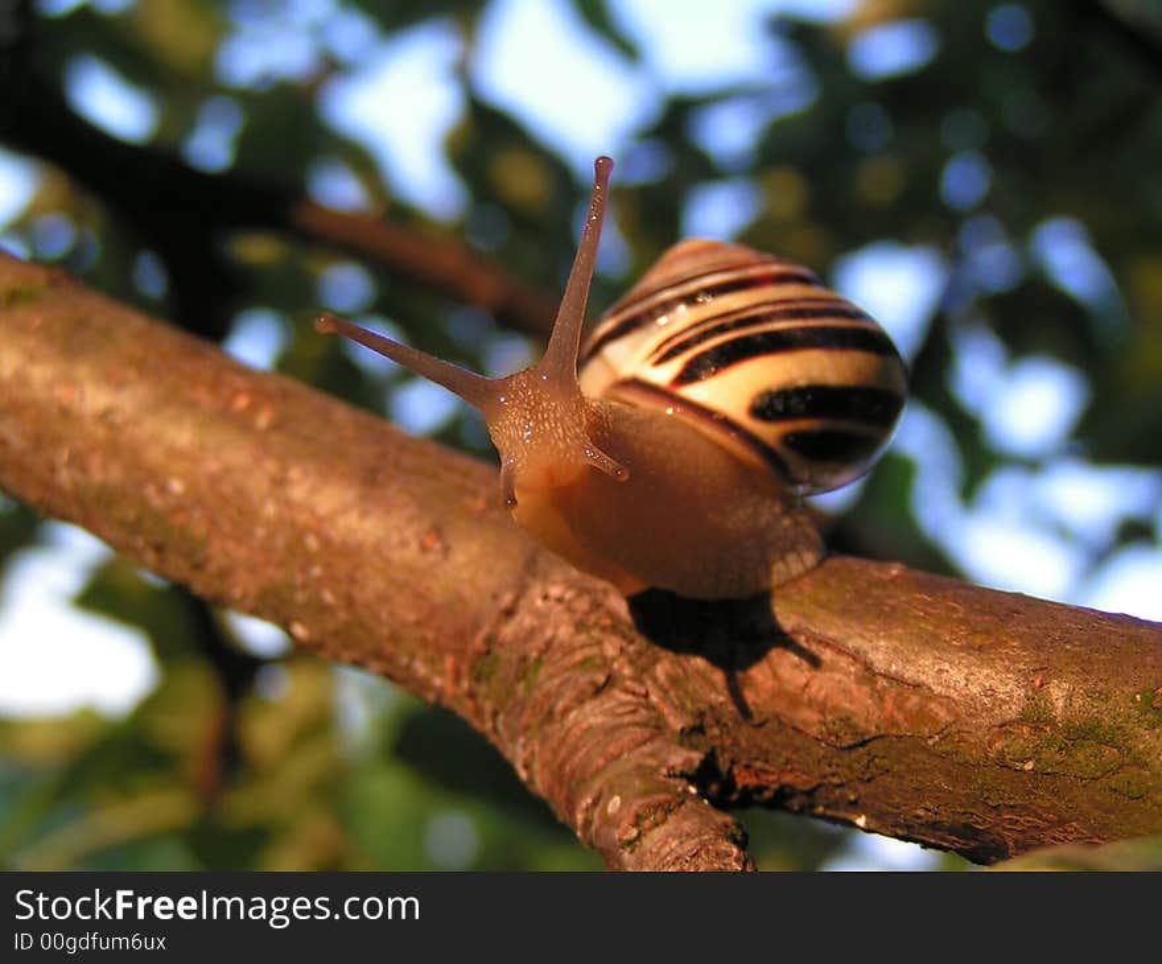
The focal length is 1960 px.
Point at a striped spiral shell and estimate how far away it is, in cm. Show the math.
Pixel: (753, 361)
Edges: (613, 305), (895, 419)
Span in the image = √((895 − 613)² + (419 − 305)²) = 304 px
Physical span ≈ 1.9 cm
Distance from the camera = focal length × physical span ÷ span in the image = 1960 × 1.9 ÷ 304 = 12.2 cm
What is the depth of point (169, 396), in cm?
11.8
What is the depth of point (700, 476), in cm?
11.9
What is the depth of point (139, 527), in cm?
11.7
